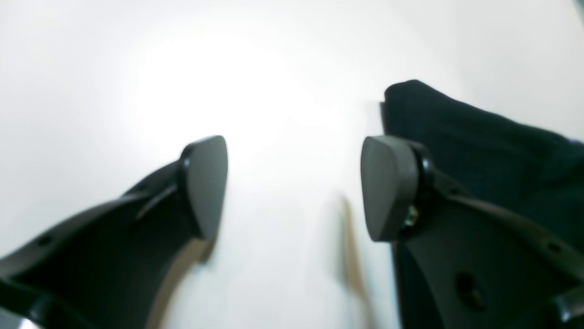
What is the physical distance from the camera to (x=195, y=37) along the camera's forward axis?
0.137m

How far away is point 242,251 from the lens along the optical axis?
0.398 feet

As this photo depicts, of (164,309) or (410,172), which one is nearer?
(410,172)

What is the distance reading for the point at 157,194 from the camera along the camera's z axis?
7.1cm

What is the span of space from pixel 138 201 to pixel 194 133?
6.5 cm

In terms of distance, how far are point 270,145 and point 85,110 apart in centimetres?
8.7

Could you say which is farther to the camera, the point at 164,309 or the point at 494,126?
the point at 494,126

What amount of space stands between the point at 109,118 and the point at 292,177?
3.64 inches

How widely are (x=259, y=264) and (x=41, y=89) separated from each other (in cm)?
12.7

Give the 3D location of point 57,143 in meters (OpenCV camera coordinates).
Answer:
(-0.103, -0.010, 0.105)

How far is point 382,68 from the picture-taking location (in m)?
0.181

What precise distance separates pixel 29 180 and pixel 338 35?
18.4 cm

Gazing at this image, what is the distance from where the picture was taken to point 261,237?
12.5 cm

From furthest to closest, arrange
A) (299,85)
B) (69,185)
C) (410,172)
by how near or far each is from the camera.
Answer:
(299,85), (69,185), (410,172)

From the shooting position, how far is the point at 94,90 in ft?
0.376

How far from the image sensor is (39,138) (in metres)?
0.103

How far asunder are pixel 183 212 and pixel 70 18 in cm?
12.3

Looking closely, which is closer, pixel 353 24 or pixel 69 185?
pixel 69 185

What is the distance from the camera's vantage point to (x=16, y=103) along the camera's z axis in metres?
0.104

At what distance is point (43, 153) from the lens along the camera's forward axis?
10.2cm

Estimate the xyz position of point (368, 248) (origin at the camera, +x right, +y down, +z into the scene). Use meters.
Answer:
(0.041, 0.046, 0.142)

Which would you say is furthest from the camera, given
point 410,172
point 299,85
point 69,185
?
point 299,85

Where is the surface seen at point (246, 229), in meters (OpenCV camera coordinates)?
(-0.025, 0.031, 0.124)
